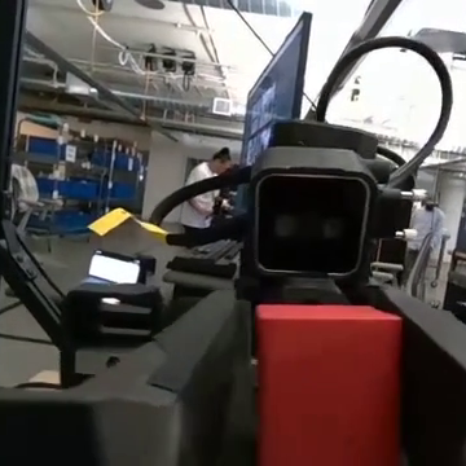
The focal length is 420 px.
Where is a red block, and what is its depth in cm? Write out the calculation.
Pixel: (328, 344)
Edge pixels: (259, 385), (399, 385)
Apparent size = 399 - 259 = 140 px
Actual size ≈ 2.8 cm
Distance from the camera = focal length × actual size / apparent size = 420 × 2.8 / 140 = 8.4 cm
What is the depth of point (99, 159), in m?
5.379
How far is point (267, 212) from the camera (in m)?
0.155
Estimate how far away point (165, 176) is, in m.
5.406
